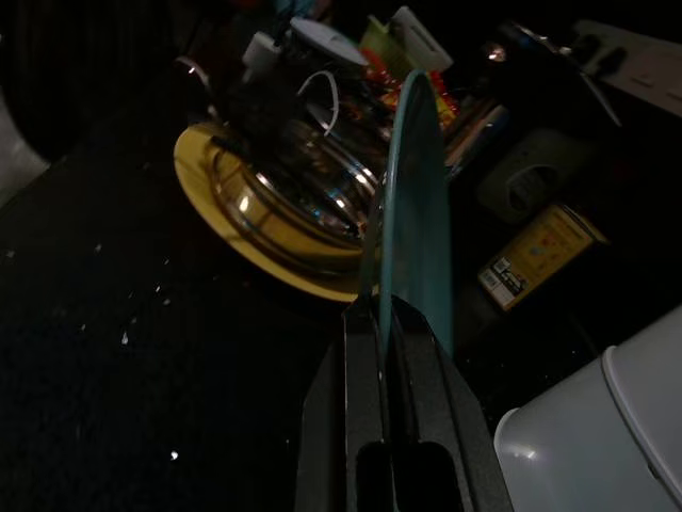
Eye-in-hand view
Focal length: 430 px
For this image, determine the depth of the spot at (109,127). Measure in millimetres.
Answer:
336 millimetres
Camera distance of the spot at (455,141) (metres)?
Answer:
0.503 metres
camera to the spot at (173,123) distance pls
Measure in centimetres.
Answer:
39.2 centimetres
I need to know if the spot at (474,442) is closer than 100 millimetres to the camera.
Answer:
yes
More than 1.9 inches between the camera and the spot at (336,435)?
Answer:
yes
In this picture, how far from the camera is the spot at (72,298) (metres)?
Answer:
0.212 metres
